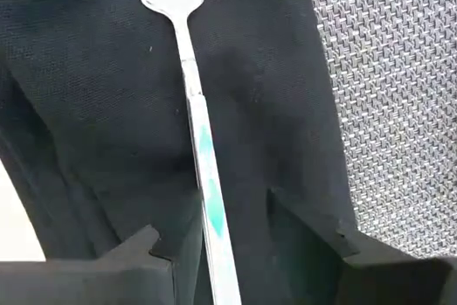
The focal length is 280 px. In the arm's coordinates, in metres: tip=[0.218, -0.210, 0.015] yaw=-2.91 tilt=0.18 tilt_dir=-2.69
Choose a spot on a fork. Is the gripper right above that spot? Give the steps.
Fork: at (201, 140)
Spot straight below the gripper: (225, 180)
Offset right in the image ≈ -0.011 m
Offset up in the image ≈ 0.020 m
Image right, in the arm's axes = (cos(yaw), sin(yaw)) = (cos(-2.91), sin(-2.91)) = (-0.973, -0.230)
Image up, in the arm's axes = (-sin(yaw), cos(yaw)) = (0.230, -0.973)
Move = offset right · image right + offset up · image up = -0.011 · (-0.973, -0.230) + 0.020 · (0.230, -0.973) = (0.015, -0.017) m
Goal = tip + move = (0.218, -0.210) + (0.015, -0.017) = (0.233, -0.227) m
Distance to move = √(0.015² + (-0.017)²) = 0.023 m
Lined up (within 0.02 m)? 0.023 ≥ 0.02, so no
